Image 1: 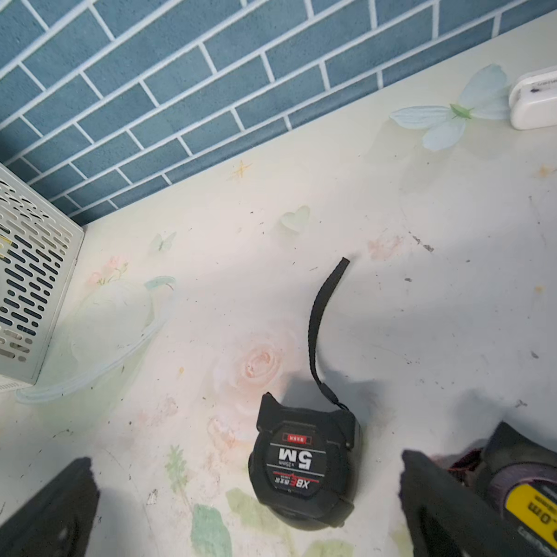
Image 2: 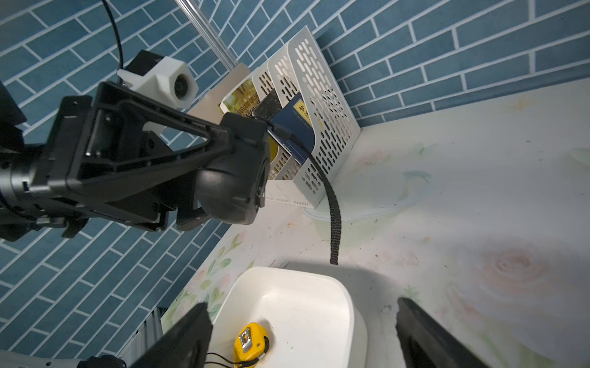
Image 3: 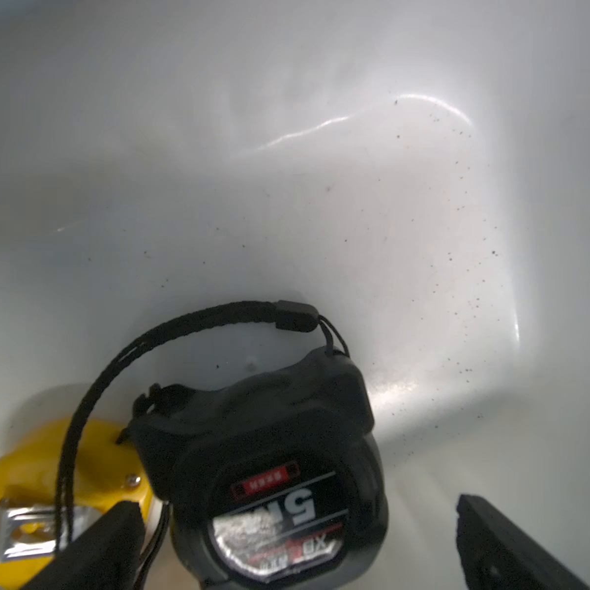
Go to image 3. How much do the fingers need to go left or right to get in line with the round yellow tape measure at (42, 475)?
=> 3.2 inches left
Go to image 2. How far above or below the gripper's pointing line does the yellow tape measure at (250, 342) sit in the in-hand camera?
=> 10.4 inches down
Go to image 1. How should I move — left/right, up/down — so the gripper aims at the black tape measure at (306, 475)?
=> 1.6 inches right, then 3.7 inches down
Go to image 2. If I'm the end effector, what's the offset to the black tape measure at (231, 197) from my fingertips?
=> 1.8 inches left, then 0.9 inches up, then 2.3 inches forward
